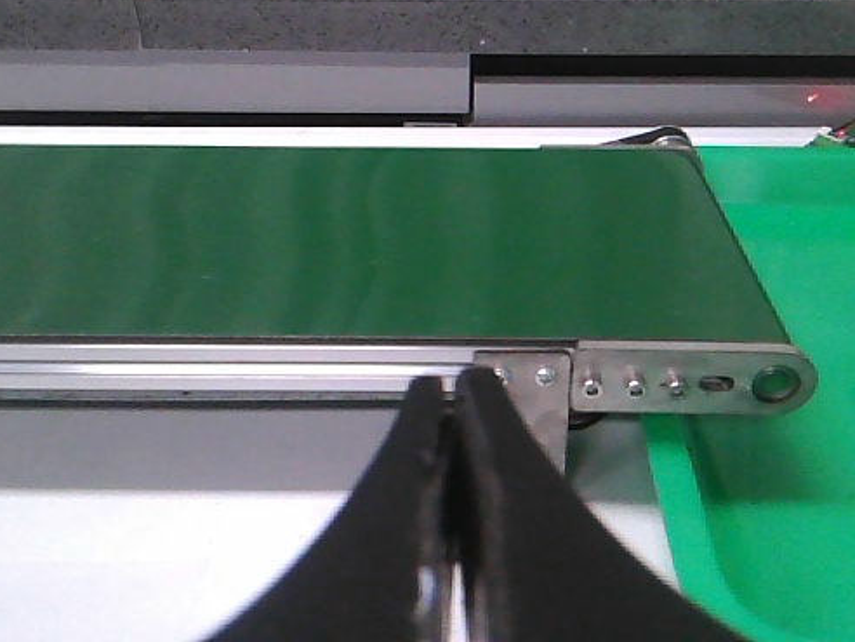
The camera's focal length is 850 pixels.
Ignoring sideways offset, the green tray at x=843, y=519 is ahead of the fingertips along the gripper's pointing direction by 15 cm.
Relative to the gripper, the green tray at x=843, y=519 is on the right.
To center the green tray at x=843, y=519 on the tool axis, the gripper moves 14 cm right and 14 cm down.
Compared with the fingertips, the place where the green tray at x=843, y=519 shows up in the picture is lower.
